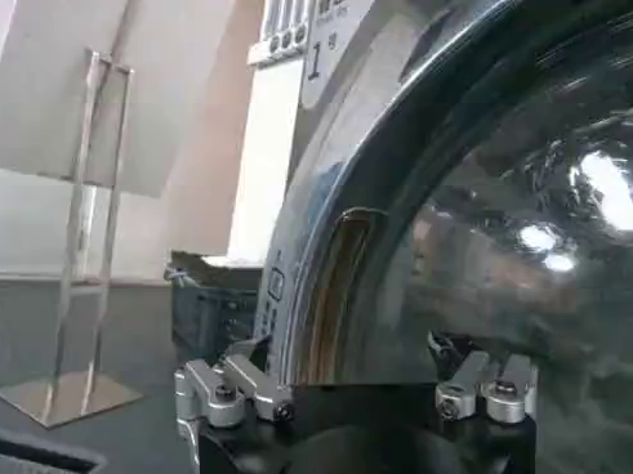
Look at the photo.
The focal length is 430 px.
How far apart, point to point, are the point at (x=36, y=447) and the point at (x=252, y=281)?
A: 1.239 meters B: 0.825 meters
B
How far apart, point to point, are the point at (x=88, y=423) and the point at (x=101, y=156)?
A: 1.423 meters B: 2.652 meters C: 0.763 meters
C
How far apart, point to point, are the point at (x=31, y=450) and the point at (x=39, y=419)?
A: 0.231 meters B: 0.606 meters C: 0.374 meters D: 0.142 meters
B
